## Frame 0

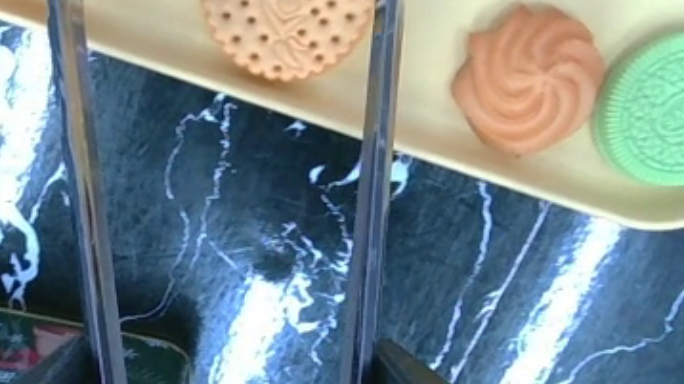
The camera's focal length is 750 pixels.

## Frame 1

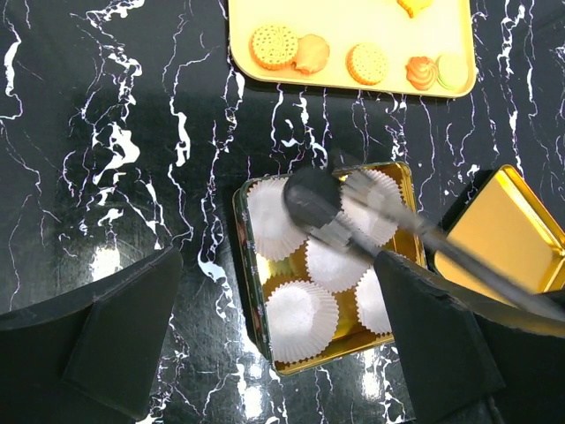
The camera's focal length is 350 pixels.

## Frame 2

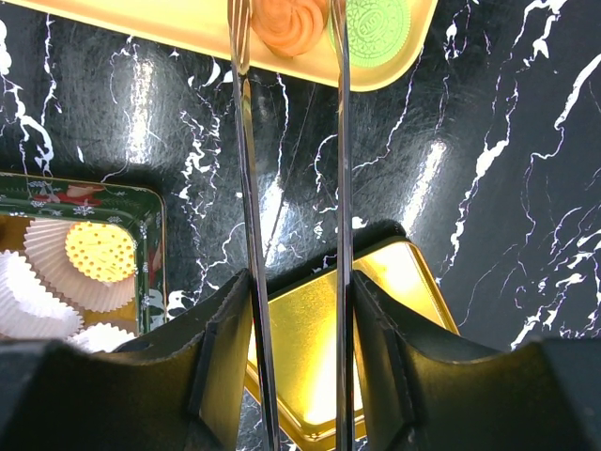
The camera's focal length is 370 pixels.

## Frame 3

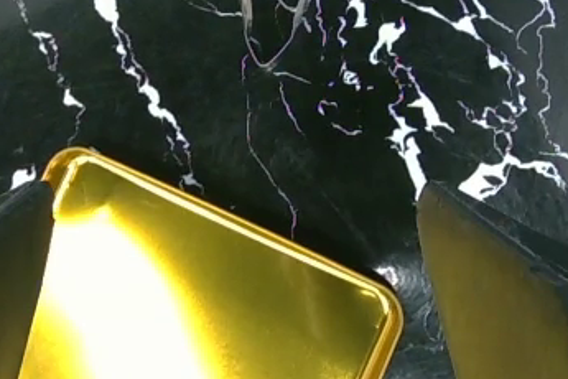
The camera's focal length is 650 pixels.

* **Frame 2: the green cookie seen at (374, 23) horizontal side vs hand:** Right.
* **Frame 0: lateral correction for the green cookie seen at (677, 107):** Right.
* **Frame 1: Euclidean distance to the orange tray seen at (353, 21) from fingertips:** 0.350 m.
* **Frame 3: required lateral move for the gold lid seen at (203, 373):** Left.
